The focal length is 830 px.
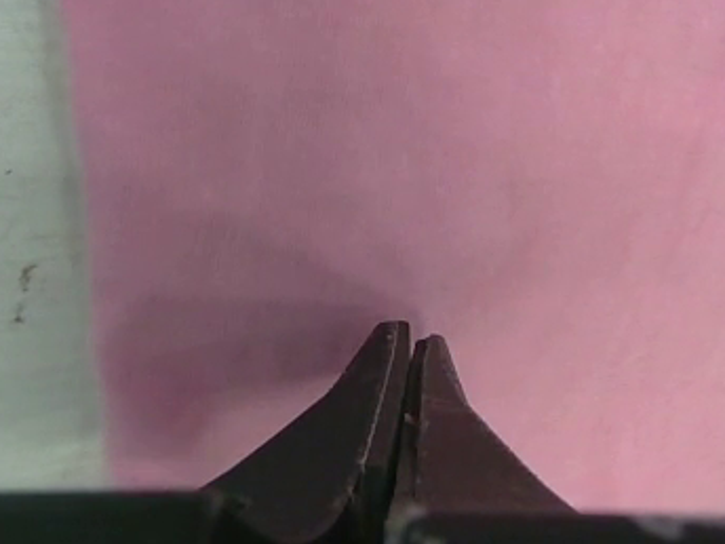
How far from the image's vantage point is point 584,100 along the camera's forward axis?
141 millimetres

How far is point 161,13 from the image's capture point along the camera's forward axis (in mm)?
114

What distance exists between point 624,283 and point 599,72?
5.0cm

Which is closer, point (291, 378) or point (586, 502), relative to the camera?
point (291, 378)

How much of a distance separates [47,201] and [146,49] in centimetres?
2.7

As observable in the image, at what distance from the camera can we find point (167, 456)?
0.158m

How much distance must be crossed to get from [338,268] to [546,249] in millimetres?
42

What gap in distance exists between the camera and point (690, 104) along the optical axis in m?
0.149

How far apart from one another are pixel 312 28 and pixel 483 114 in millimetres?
33

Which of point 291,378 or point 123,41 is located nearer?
point 123,41

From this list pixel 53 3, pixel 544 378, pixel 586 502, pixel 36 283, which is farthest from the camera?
pixel 586 502

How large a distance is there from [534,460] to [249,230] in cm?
9.6

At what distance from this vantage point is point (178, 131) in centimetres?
12.4

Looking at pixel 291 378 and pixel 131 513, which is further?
pixel 291 378

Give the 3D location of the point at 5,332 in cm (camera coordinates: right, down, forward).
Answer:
(-5.5, 0.9, 13.4)

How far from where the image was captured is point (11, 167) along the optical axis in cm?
11.9

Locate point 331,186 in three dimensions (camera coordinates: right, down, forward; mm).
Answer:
(-5, -14, 136)

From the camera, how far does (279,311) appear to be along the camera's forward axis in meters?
0.147

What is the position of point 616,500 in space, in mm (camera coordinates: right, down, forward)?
(66, 60, 213)

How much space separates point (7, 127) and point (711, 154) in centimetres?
12.4

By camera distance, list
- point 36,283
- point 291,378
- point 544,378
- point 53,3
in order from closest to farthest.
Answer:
point 53,3, point 36,283, point 291,378, point 544,378

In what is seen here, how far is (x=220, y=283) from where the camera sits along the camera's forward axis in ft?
0.461

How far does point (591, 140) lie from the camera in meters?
0.147
